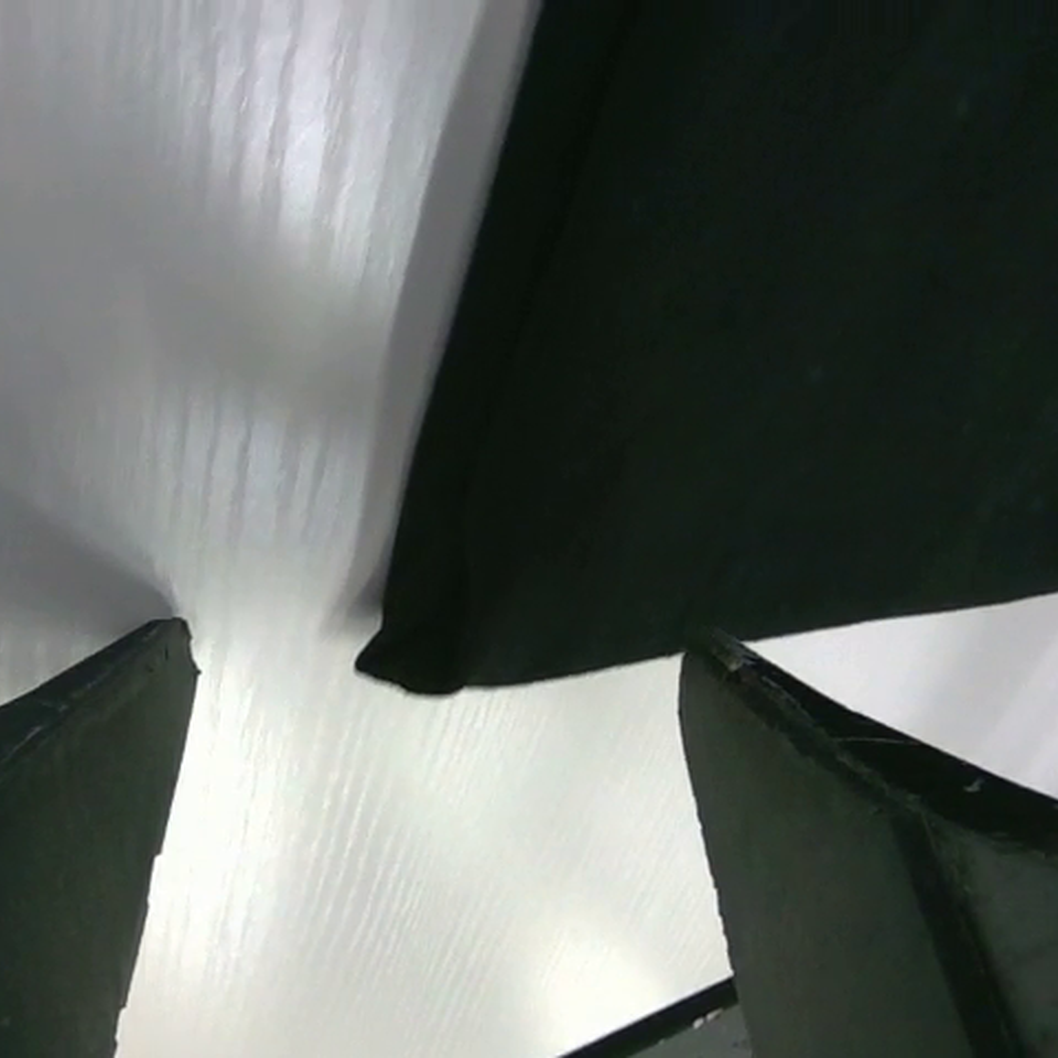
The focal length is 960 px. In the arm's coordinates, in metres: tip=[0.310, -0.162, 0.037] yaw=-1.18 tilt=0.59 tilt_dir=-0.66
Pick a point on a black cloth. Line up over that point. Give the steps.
Black cloth: at (887, 241)
Where the gripper would land: (360, 577)
Gap right in the picture ≈ 0.106 m
Gap up in the picture ≈ 0.046 m
Picture right, in the arm's axes = (cos(yaw), sin(yaw)) = (cos(-1.18), sin(-1.18)) = (0.381, -0.925)
Picture up, in the arm's axes = (-sin(yaw), cos(yaw)) = (0.925, 0.381)
Move = gap right × picture right + gap up × picture up = 0.106 × (0.381, -0.925) + 0.046 × (0.925, 0.381) = (0.083, -0.081) m
Target = tip + move = (0.310, -0.162) + (0.083, -0.081) = (0.393, -0.243) m
Length of the move = √(0.083² + (-0.081)²) = 0.116 m
Already lined up (within 0.02 m)? 0.116 ≥ 0.02, so no
